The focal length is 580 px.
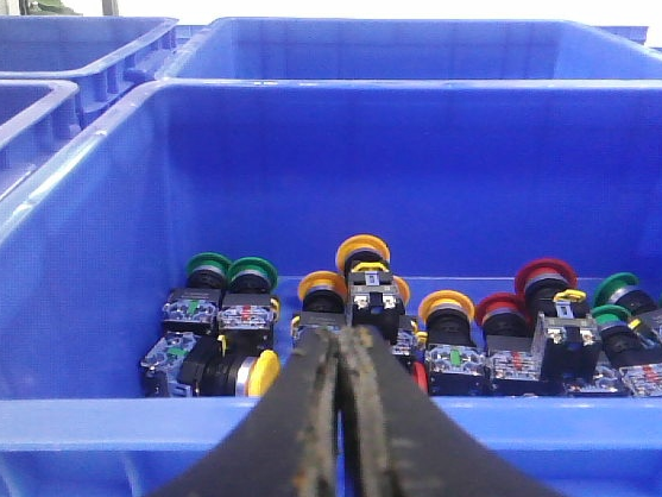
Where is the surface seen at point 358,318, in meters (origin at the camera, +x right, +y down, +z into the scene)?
(0.016, 0.041, 0.346)

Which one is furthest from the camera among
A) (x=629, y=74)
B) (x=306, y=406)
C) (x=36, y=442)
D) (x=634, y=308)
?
(x=629, y=74)

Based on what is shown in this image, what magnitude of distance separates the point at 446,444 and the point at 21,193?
0.723 feet

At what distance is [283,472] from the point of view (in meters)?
0.07

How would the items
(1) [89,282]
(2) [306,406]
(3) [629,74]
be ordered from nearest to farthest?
(2) [306,406] → (1) [89,282] → (3) [629,74]

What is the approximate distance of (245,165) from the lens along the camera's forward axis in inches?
16.55

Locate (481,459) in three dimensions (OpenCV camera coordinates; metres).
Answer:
(0.018, 0.025, 0.071)

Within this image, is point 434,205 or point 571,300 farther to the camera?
point 434,205

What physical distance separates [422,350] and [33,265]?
9.00 inches

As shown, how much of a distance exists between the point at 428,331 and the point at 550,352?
0.08 meters

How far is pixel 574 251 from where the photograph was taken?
45.8cm

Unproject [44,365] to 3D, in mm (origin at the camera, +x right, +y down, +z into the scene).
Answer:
(-115, 47, 239)

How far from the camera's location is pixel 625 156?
419 millimetres

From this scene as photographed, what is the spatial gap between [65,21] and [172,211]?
1.207 feet

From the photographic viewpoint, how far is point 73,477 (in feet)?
0.49

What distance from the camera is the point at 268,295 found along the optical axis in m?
0.40

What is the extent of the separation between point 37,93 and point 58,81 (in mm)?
16

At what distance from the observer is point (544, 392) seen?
1.116 ft

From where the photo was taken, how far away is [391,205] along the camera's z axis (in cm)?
43.7

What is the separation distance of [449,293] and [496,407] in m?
0.26

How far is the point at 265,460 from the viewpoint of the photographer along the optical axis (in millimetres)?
71

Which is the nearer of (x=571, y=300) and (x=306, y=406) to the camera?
(x=306, y=406)

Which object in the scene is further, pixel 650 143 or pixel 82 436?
pixel 650 143
